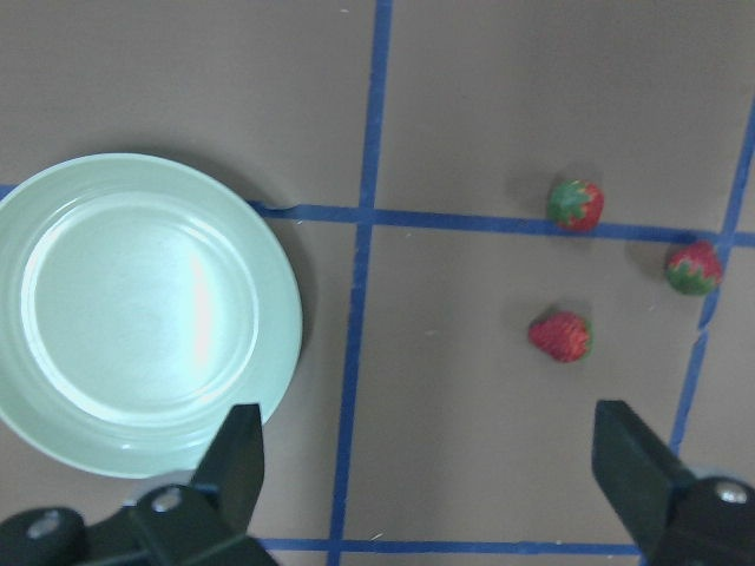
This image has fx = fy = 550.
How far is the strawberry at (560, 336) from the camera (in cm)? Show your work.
Real size ≈ 3.9 cm
Edges: (529, 336), (591, 336)
Size in pixels = 591 − 529 = 62 px
Depth = focal length × real size ÷ size in pixels = 550 × 3.9 ÷ 62 = 34.6 cm
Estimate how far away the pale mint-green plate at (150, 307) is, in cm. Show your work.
Real size ≈ 19.4 cm
Edges: (150, 474), (151, 157)
Size in pixels = √((151 − 150)² + (474 − 157)²) = 317 px
Depth = focal length × real size ÷ size in pixels = 550 × 19.4 ÷ 317 = 33.7 cm
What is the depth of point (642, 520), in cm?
11.6
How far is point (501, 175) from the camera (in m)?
0.342
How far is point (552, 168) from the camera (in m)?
0.343
